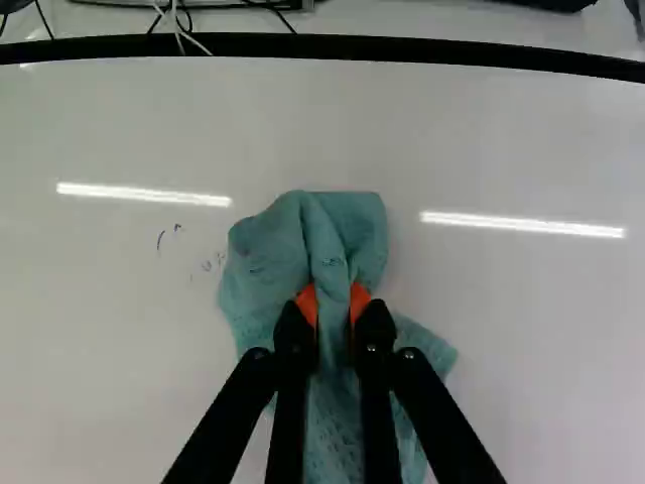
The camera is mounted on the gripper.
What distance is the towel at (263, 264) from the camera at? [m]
0.183 m
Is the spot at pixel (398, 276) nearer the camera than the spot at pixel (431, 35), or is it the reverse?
the spot at pixel (398, 276)
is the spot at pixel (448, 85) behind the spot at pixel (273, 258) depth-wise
yes
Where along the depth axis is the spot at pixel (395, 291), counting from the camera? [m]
0.214 m
